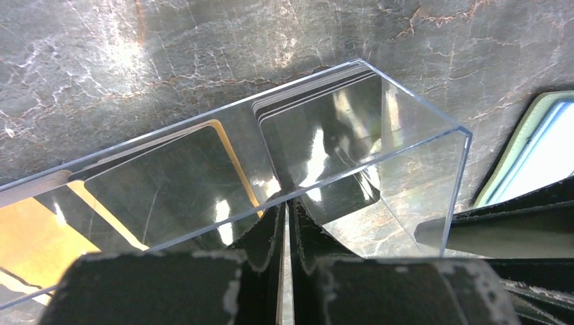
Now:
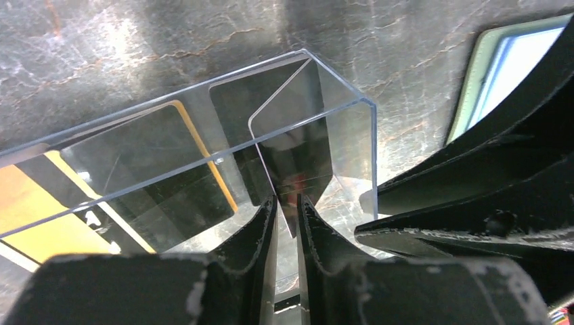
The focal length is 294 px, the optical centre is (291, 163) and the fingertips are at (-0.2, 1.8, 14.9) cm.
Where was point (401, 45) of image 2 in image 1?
[466, 97]
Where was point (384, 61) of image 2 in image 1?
[447, 111]
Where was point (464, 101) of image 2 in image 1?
[507, 156]
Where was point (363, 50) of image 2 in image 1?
[432, 98]
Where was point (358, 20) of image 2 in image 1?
[436, 69]
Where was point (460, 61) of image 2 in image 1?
[512, 118]
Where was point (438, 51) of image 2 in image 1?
[496, 106]
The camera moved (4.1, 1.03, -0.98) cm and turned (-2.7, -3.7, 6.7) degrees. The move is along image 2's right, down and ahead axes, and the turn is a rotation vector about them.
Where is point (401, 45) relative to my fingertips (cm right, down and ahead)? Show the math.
In image 1: (466, 97)
Lens distortion: small
With the camera's turn undone = (466, 97) rotated by (2.7, 3.7, -6.7) degrees = (485, 57)
Shift in x = 485 - 401 = 84 px
Pixels from centre = 485 - 291 = 194 px
Depth = (focal length · move right - pixels from centre · move ahead) / shift = (294 · 4.1 - 194 · (-0.98)) / 84 = (1205.4 - (-190.12)) / 84 = 1395.52 / 84 = 16.6 cm
Right of the camera = (x - centre x) · depth / focal length = (401 - 291) · 16.6 / 294 = 6.2 cm
Down from the camera = (y - centre y) · depth / focal length = (45 - 163) · 16.6 / 294 = -6.7 cm
Offset = (right, down, depth) - fingertips = (6.2, -6.7, 16.6) - (-0.2, 1.8, 14.9) = (6.4, -8.5, 1.7) cm
Between the fingers? no
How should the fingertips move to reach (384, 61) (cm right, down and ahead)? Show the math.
In image 1: (447, 111)
Lens distortion: small
With the camera's turn undone = (447, 111) rotated by (2.7, 3.7, -6.7) degrees = (466, 74)
Shift in x = 466 - 384 = 82 px
Pixels from centre = 466 - 291 = 175 px
Depth = (focal length · move right - pixels from centre · move ahead) / shift = (294 · 4.1 - 175 · (-0.98)) / 82 = (1205.4 - (-171.5)) / 82 = 1376.9 / 82 = 16.8 cm
Right of the camera = (x - centre x) · depth / focal length = (384 - 291) · 16.8 / 294 = 5.3 cm
Down from the camera = (y - centre y) · depth / focal length = (61 - 163) · 16.8 / 294 = -5.8 cm
Offset = (right, down, depth) - fingertips = (5.3, -5.8, 16.8) - (-0.2, 1.8, 14.9) = (5.5, -7.6, 1.9) cm
Between the fingers? no
